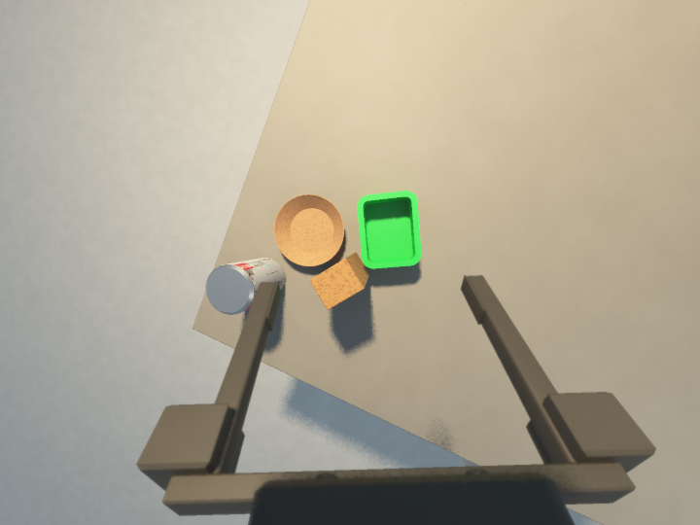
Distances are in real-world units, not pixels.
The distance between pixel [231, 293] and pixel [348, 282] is 15.2 centimetres.
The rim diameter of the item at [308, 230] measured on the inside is 11.0 centimetres.
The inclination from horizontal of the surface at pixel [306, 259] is 47°.
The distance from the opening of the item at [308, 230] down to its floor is 2.0 centimetres.
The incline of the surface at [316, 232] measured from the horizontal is 0°.
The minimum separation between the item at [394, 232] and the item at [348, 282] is 0.6 centimetres.
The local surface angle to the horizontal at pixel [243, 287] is 1°.
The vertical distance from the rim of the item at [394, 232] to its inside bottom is 3.9 centimetres.
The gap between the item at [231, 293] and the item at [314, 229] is 2.2 centimetres.
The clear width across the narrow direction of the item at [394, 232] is 6.8 centimetres.
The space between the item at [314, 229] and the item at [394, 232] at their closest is 2.5 centimetres.
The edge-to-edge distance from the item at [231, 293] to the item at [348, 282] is 7.7 centimetres.
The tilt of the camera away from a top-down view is 9°.
